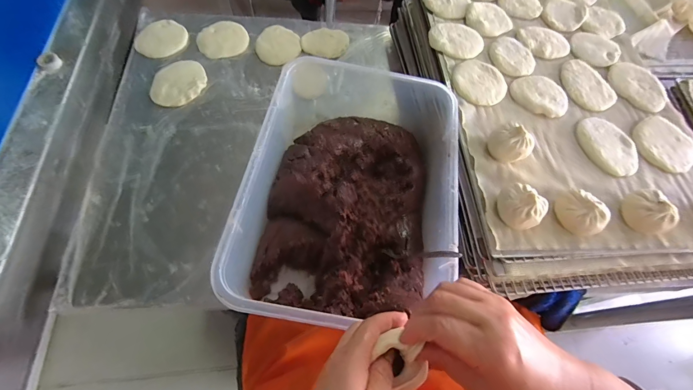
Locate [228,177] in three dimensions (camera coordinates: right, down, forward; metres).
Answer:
(-0.198, -0.029, 0.547)

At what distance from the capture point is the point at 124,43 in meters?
0.706

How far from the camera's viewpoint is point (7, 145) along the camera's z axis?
18.87 inches

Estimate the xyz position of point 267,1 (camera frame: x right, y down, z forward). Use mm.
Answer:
(-414, -1014, 1714)

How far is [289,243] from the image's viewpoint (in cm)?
46.4

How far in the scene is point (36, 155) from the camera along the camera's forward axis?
476 mm

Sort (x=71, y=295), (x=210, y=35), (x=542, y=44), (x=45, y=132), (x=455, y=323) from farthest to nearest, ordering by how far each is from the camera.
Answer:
(x=210, y=35) → (x=542, y=44) → (x=45, y=132) → (x=71, y=295) → (x=455, y=323)

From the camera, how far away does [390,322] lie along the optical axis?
29.5 cm

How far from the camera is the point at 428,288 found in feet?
1.394

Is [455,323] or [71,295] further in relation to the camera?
[71,295]

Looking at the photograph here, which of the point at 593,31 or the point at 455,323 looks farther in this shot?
the point at 593,31

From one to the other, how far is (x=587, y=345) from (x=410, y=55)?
138.5cm

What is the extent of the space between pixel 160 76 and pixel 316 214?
0.419m

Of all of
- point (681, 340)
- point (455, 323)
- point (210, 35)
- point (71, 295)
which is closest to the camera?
point (455, 323)

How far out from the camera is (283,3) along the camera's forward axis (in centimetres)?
171.8

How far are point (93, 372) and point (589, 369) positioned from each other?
1.437 m

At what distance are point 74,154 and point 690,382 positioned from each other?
210.5 cm

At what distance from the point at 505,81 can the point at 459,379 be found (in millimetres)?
488

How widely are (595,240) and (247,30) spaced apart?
72.6cm

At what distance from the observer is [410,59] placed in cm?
68.0

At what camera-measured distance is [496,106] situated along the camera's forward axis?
1.748 ft

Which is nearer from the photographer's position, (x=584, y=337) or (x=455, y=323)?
(x=455, y=323)

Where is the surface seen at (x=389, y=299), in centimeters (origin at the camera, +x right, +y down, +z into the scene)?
(5.1, 12.7, 39.5)
